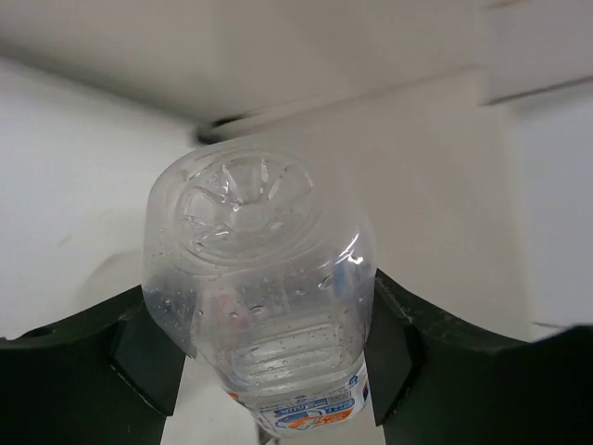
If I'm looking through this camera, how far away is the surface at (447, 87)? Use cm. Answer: 66.1
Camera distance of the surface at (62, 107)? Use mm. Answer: 466
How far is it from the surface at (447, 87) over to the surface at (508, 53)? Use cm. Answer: 18.5
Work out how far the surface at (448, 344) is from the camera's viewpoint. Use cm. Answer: 6.4
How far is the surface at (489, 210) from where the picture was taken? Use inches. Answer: 25.2
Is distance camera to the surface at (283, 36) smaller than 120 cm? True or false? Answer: True
